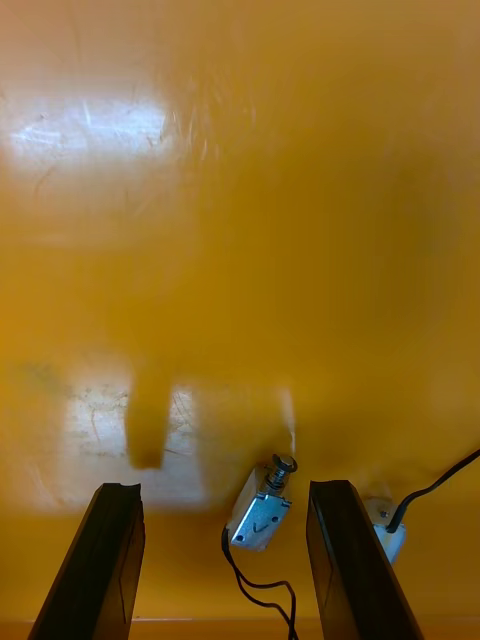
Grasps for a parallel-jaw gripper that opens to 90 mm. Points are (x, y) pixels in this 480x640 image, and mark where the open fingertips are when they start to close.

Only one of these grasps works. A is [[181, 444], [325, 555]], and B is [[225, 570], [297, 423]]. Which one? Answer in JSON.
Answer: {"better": "A", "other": "slips"}

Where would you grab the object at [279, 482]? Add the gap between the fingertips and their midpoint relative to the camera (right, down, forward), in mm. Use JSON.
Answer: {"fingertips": [[207, 476], [318, 512]], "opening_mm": 34, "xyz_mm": [10, 52, 111]}

